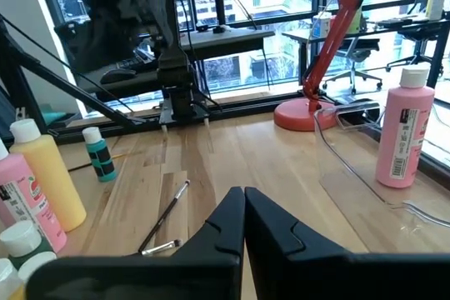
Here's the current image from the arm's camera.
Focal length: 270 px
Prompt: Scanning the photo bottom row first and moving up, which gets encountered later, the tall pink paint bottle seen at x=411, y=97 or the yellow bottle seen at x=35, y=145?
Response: The tall pink paint bottle.

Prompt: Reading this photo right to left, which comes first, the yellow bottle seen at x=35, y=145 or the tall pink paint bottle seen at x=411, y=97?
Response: The tall pink paint bottle.

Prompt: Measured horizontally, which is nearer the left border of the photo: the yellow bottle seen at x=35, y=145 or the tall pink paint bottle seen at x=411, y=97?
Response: The yellow bottle.

